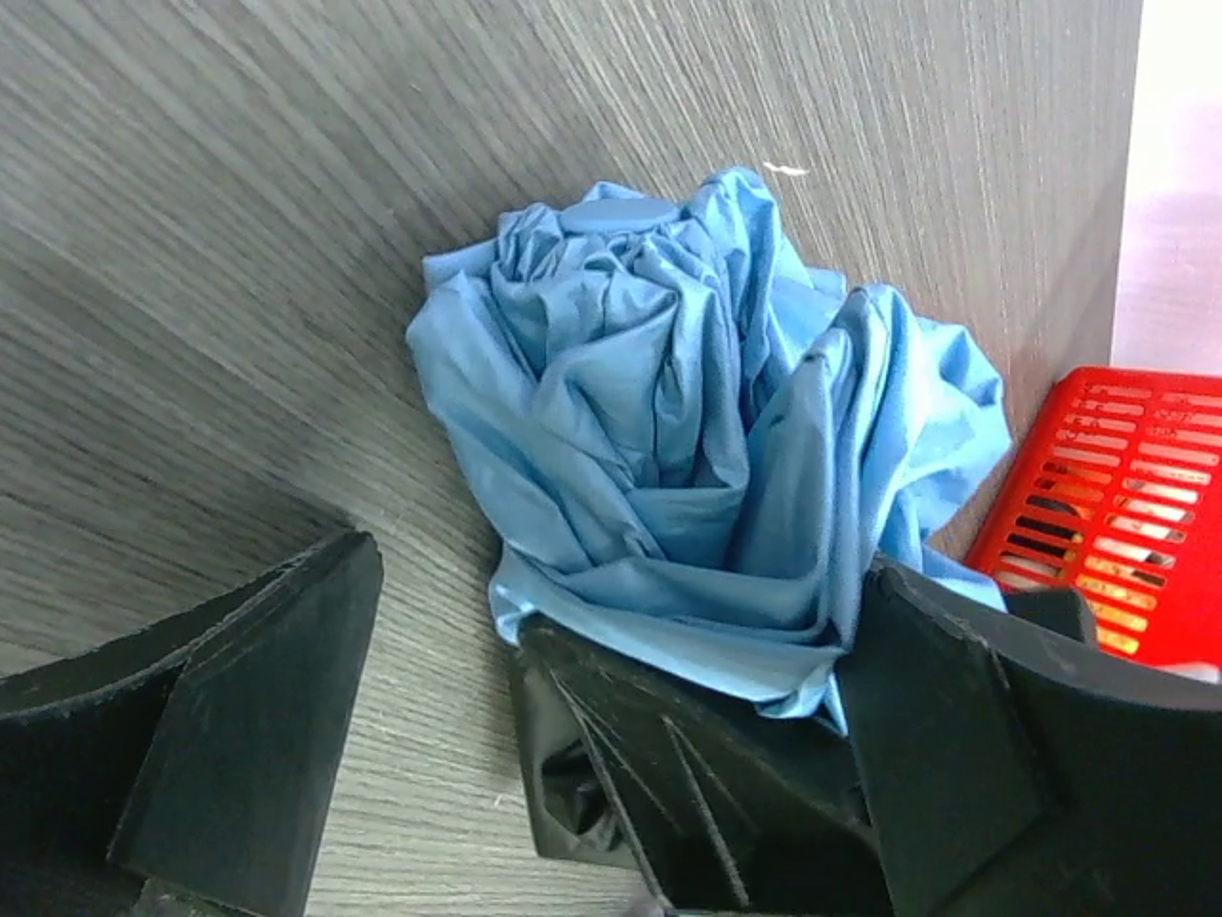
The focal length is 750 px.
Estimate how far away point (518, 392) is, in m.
0.130
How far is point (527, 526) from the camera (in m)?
0.144
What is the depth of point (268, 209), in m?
0.119
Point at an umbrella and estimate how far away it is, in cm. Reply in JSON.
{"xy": [669, 421], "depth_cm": 12.9}
